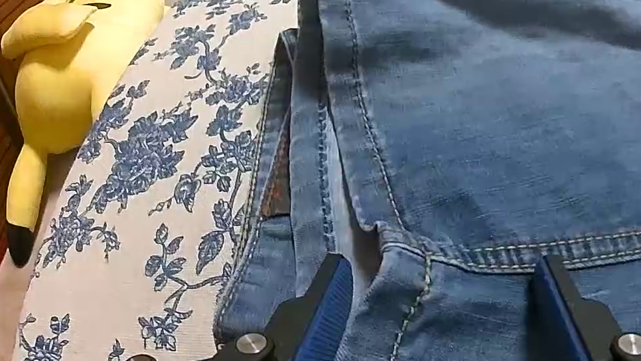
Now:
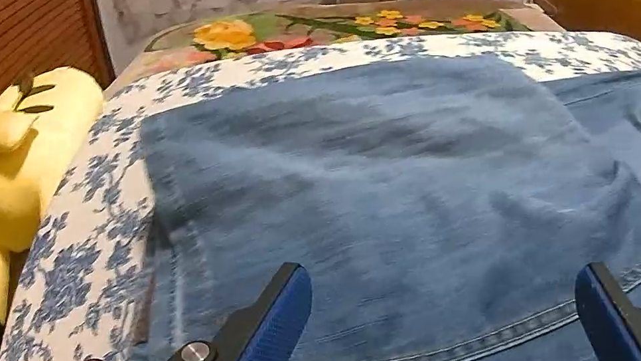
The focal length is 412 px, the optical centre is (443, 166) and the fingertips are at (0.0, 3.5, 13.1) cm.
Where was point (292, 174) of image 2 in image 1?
[484, 36]
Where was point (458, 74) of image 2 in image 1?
out of view
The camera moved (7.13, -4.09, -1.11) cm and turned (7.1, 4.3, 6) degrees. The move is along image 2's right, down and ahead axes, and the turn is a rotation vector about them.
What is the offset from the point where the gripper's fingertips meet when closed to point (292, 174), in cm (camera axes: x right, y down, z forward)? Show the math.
In image 1: (484, 36)
Lens distortion: small
With the camera's turn undone = (484, 36) rotated by (-7.1, -4.3, -6) degrees = (441, 89)
Disparity in x = 441 - 292 = 149 px
Pixels from centre = 441 - 443 = -2 px
Depth = (focal length * move right - pixels from centre * move ahead) / disparity = (412 * 7.13 - (-2) * (-1.11)) / 149 = (2937.56 - 2.22) / 149 = 2935.34 / 149 = 19.7 cm
Right of the camera ~ -7.5 cm
Down from the camera ~ 0.4 cm
Offset = (right, down, depth) - fingertips = (-7.5, 0.4, 19.7) - (0.0, 3.5, 13.1) = (-7.5, -3.1, 6.6) cm
Between the fingers? no
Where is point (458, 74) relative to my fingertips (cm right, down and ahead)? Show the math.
In image 1: out of view, so can't triangulate
Depth ~ 27.4 cm
Right of the camera = (x - centre x) * depth / focal length = (458 - 443) * 27.4 / 412 = 1.0 cm
Down from the camera = (y - centre y) * depth / focal length = (74 - 166) * 27.4 / 412 = -6.1 cm
Offset = (right, down, depth) - fingertips = (1.0, -6.1, 27.4) - (0.0, 3.5, 13.1) = (1.0, -9.6, 14.3) cm
Between the fingers? no
